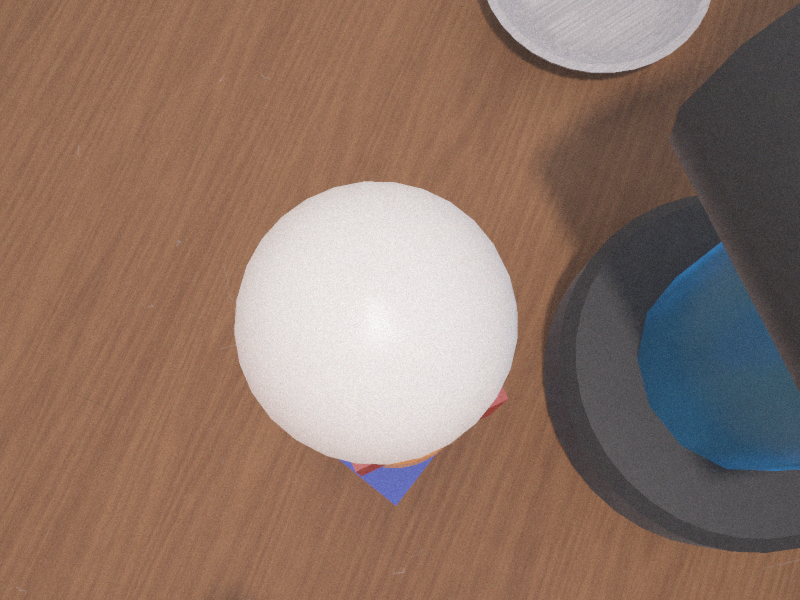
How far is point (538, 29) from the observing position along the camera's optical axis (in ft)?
1.02

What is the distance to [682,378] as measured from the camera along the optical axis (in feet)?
0.72

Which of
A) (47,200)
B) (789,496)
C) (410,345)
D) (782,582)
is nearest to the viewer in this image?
(410,345)

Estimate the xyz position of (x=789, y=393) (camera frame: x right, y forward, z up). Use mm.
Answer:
(77, 172, -19)

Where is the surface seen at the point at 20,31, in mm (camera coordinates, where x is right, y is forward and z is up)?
(-138, 315, 98)

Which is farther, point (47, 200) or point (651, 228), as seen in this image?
point (47, 200)

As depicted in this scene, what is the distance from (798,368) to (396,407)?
75mm

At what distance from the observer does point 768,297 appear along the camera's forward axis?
0.475 feet

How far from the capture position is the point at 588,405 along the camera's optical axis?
0.25 metres

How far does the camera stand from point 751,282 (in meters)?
0.15

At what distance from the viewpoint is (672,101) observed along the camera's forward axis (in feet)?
1.02

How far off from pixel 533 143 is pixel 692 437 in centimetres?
12.1

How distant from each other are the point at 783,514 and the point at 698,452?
0.03 meters

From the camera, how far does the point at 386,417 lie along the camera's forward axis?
11.5cm

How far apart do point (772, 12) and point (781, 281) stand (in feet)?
0.73

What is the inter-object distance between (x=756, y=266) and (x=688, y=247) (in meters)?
0.12

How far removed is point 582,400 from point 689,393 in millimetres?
39

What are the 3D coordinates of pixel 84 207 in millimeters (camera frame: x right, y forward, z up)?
(-109, 300, 32)

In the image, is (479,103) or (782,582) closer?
(782,582)

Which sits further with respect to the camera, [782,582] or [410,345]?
[782,582]

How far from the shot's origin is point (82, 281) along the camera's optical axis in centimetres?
29.4

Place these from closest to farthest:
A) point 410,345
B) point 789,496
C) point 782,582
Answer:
1. point 410,345
2. point 789,496
3. point 782,582

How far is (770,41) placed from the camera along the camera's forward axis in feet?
0.41
